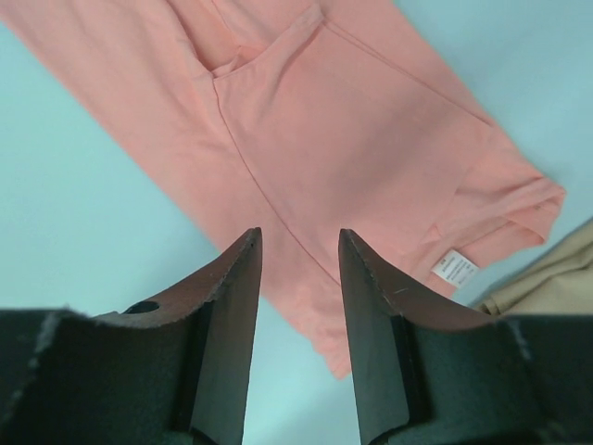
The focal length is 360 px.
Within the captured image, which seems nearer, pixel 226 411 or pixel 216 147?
pixel 226 411

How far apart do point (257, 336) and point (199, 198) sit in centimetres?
13.0

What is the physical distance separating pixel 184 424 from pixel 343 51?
10.85 inches

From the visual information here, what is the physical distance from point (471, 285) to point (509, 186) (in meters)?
0.088

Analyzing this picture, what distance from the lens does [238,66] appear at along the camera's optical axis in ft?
0.910

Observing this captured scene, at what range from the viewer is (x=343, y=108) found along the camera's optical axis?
283mm

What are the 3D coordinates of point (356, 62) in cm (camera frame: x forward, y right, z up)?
(27.7, 4.3, 12.4)

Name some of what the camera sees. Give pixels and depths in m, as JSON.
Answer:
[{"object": "pink cloth", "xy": [352, 139], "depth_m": 0.286}]

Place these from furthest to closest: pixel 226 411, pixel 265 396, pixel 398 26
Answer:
pixel 265 396 → pixel 398 26 → pixel 226 411

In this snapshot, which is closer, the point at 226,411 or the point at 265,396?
the point at 226,411

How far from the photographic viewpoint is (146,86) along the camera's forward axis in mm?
283

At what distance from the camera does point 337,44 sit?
274 mm

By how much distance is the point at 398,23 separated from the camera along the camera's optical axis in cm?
27.1

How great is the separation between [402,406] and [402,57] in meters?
0.271

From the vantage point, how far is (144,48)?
278mm

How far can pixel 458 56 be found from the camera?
0.912 feet

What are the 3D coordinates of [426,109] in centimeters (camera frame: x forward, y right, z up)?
(28.2, 9.8, 8.9)

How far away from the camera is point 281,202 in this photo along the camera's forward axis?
296 mm
